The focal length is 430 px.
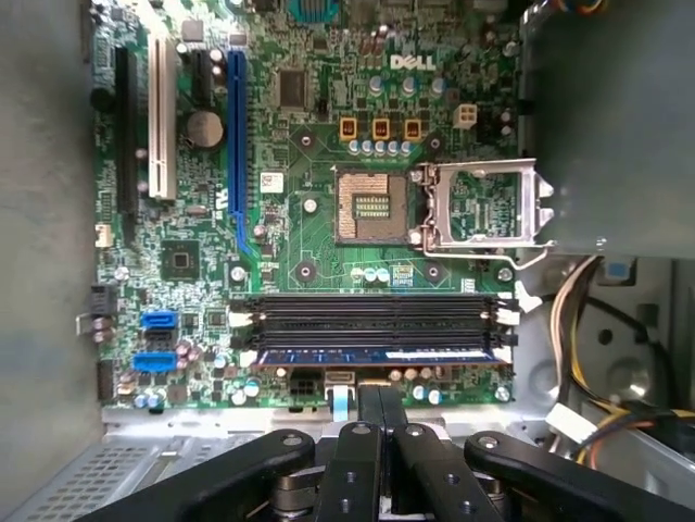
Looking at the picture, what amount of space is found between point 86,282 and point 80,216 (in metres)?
0.04

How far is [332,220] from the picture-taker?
249mm

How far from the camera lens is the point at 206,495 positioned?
0.09 metres

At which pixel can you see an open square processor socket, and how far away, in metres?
(371, 206), 0.248 metres

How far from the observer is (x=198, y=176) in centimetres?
24.4

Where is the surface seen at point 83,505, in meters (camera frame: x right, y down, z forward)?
(-0.118, 0.106, 0.188)

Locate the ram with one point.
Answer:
(375,355)

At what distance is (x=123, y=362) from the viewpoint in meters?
0.25

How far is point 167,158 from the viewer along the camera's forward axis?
9.10 inches

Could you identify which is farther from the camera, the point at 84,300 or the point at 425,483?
the point at 84,300

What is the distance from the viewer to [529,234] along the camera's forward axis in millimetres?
230

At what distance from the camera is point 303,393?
253 mm

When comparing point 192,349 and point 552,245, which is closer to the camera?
point 552,245

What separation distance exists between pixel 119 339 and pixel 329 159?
160 millimetres

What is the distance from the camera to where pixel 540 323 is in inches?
10.50

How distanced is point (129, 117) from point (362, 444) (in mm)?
218

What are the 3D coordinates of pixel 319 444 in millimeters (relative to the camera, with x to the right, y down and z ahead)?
(-8, 47, 112)

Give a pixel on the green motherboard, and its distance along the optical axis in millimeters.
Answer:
[316,233], 249 millimeters

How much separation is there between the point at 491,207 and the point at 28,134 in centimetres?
24.0
